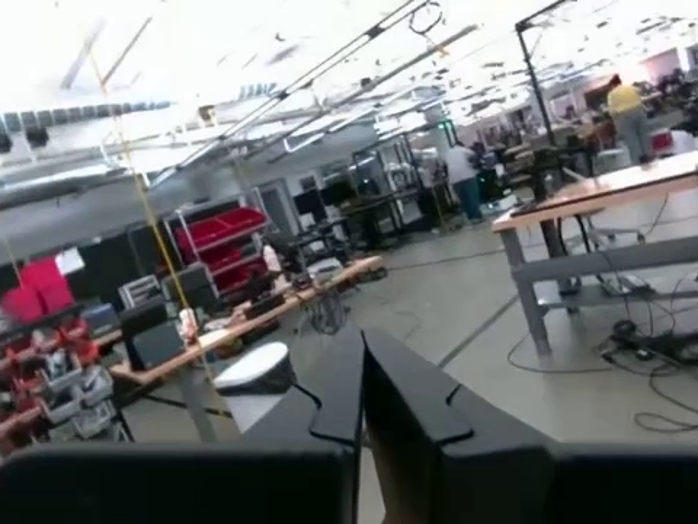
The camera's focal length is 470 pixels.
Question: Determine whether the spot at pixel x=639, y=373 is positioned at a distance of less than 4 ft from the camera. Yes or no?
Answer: no

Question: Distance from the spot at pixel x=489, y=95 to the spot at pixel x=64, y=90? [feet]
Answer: 14.8

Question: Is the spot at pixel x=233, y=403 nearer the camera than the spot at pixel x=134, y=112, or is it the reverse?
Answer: spot at pixel x=233, y=403

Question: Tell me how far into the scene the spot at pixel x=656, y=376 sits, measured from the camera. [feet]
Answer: 7.4

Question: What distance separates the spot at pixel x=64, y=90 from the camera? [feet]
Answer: 14.1

